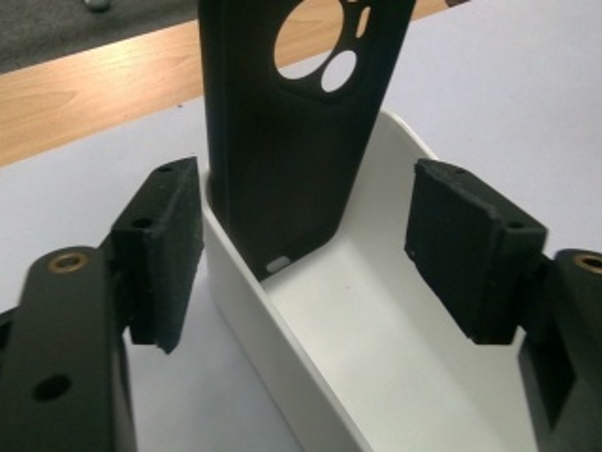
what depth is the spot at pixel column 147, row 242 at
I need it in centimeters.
Estimated at 8 centimeters.
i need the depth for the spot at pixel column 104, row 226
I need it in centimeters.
23 centimeters from the camera.
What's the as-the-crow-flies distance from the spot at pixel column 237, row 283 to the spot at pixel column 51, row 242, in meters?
About 0.14 meters apart.
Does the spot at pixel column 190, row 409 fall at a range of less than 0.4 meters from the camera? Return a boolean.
true
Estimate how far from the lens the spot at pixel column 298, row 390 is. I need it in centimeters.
It's 14 centimeters away.
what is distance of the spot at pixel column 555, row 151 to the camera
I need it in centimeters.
Maybe 33 centimeters.
